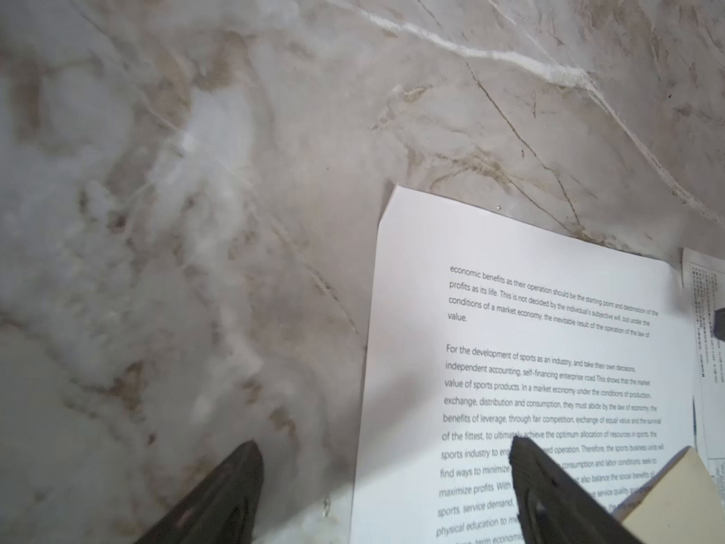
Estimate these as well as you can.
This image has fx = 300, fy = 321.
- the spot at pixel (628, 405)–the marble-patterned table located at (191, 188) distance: 8.9 inches
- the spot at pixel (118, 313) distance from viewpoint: 3.8 inches
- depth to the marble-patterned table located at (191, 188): 4.2 inches
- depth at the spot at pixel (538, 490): 2.7 inches
